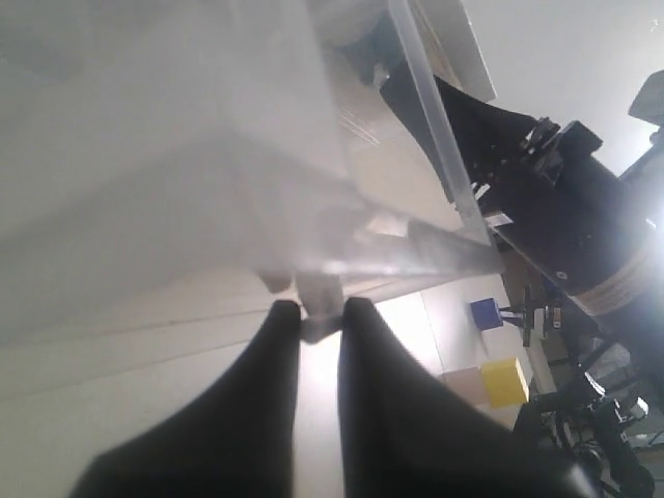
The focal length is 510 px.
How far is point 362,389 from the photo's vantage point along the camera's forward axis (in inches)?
3.59

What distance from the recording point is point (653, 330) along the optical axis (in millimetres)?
270

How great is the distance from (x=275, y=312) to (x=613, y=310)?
228 mm

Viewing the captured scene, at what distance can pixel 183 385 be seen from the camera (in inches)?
12.89

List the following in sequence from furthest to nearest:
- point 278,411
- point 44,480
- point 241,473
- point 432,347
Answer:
point 432,347 > point 44,480 > point 278,411 > point 241,473

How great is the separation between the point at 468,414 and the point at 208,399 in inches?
1.49

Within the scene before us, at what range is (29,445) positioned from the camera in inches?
9.22

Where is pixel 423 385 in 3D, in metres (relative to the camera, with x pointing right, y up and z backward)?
(0.015, -0.025, -0.082)

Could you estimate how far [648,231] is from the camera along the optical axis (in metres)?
0.255

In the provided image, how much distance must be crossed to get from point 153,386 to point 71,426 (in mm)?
57

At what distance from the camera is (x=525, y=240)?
0.273 m

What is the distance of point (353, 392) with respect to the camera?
0.103 m

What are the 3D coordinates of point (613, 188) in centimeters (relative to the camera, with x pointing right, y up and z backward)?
(14.2, 1.9, -25.8)

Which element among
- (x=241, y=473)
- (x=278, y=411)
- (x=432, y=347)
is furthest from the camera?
(x=432, y=347)

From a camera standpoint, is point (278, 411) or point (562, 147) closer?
point (278, 411)

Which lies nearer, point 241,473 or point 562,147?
point 241,473

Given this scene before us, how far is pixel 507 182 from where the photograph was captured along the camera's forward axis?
0.832ft

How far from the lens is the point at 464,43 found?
0.279 meters

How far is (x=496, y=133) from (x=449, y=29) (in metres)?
0.060

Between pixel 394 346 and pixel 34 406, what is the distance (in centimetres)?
21.8

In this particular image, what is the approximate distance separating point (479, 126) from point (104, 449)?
25.2cm

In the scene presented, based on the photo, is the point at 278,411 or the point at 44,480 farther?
the point at 44,480

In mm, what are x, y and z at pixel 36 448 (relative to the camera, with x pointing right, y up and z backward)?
(-134, -102, -236)
